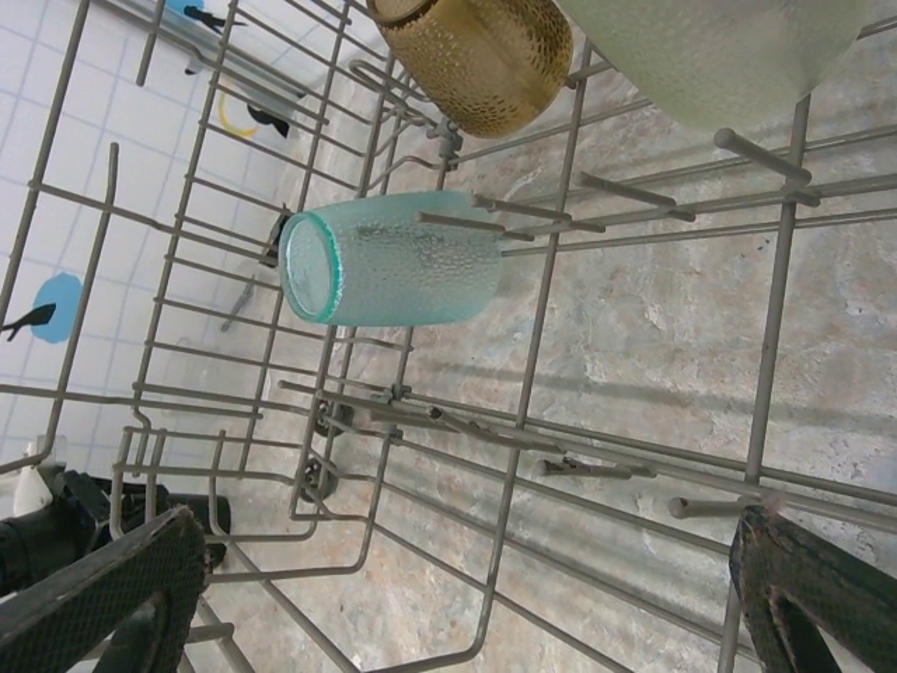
Q1. Consider two statements: the pale green cup at column 715, row 49 is to the right of the light blue cup at column 393, row 260, and the pale green cup at column 715, row 49 is to the left of the light blue cup at column 393, row 260. Which statement holds, the first claim or the second claim?
A1. The first claim.

Q2. To touch the amber cup at column 477, row 49 and then the pale green cup at column 715, row 49, should the gripper travel to the left or right?
A2. Right.

